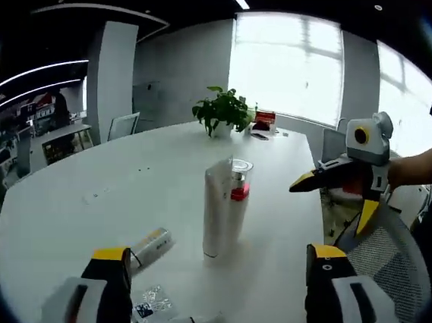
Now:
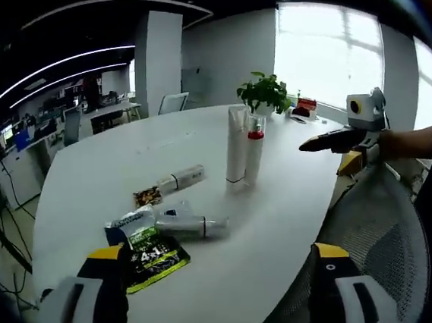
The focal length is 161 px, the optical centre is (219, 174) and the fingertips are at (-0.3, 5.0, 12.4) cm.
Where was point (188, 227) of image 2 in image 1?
out of view
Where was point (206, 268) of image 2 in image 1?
out of view
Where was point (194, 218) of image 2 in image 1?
[179, 322]
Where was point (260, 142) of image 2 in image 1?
[245, 200]
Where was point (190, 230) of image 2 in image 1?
out of view
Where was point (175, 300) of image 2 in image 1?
out of view
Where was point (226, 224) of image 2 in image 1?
[220, 320]
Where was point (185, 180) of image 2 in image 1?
[149, 255]
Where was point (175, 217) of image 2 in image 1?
[154, 322]
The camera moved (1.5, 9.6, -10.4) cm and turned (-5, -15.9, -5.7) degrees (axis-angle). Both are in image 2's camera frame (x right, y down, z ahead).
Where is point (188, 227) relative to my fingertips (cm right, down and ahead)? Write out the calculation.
Same point in image 1: out of view, so can't triangulate
Depth by eye ≈ 24.4 cm
Right of the camera ≈ -4.9 cm
Down from the camera ≈ 8.5 cm
Offset = (right, down, depth) - fingertips = (-4.9, 8.5, 24.4) - (-0.3, 5.0, 12.4) = (-4.6, 3.5, 12.0) cm
Between the fingers? no
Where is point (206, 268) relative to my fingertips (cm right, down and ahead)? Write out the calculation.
Same point in image 1: out of view, so can't triangulate
Depth by eye ≈ 21.1 cm
Right of the camera ≈ -2.0 cm
Down from the camera ≈ 14.2 cm
Offset = (right, down, depth) - fingertips = (-2.0, 14.2, 21.1) - (-0.3, 5.0, 12.4) = (-1.7, 9.2, 8.7) cm
Between the fingers? no
